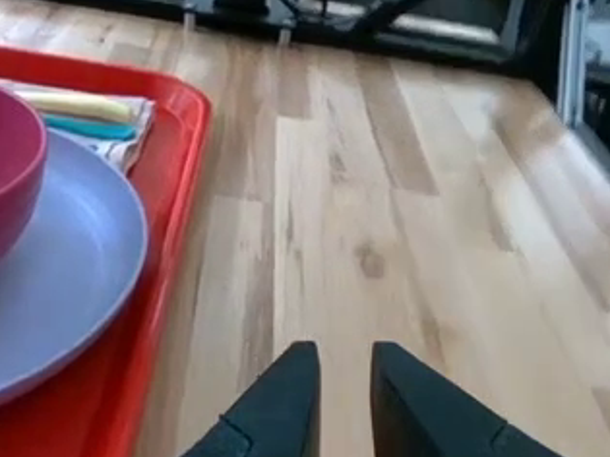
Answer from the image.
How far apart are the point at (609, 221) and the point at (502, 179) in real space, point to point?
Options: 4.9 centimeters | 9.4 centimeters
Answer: 9.4 centimeters
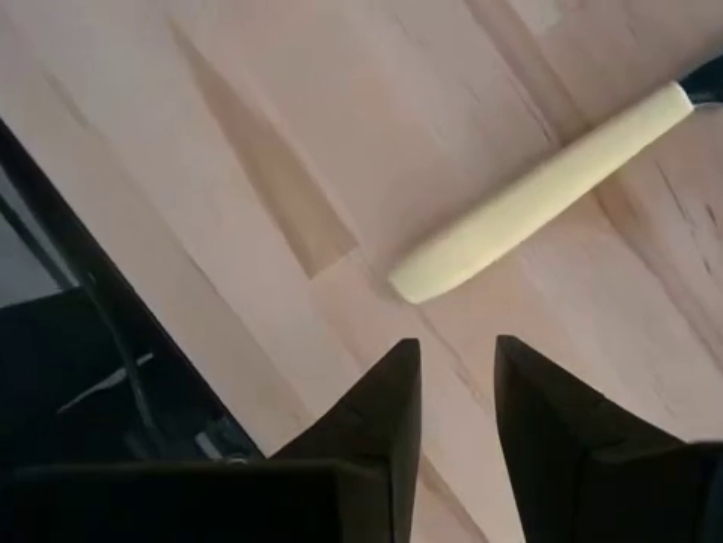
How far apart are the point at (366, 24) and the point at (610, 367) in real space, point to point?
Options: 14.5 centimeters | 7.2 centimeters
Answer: 14.5 centimeters
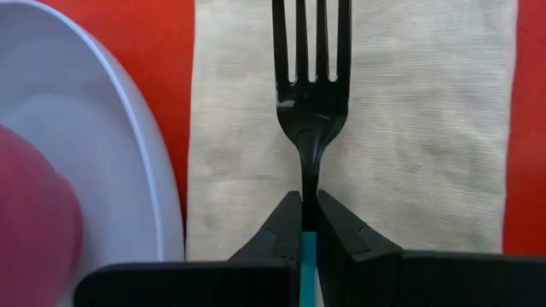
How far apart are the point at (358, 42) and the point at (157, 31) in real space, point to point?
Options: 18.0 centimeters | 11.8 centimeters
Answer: 11.8 centimeters
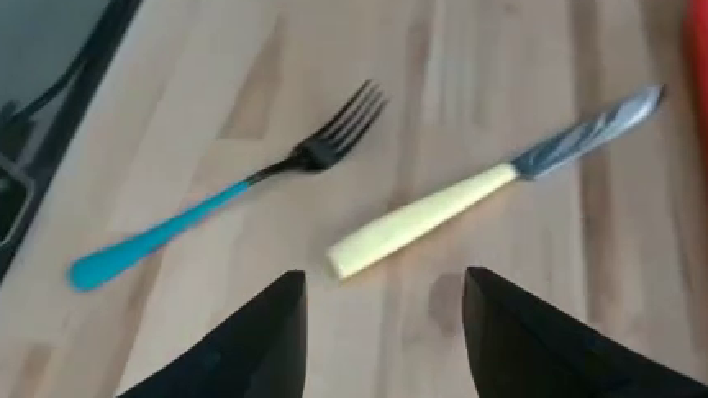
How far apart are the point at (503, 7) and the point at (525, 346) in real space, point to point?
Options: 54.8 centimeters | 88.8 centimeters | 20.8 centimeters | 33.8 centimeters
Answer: 33.8 centimeters
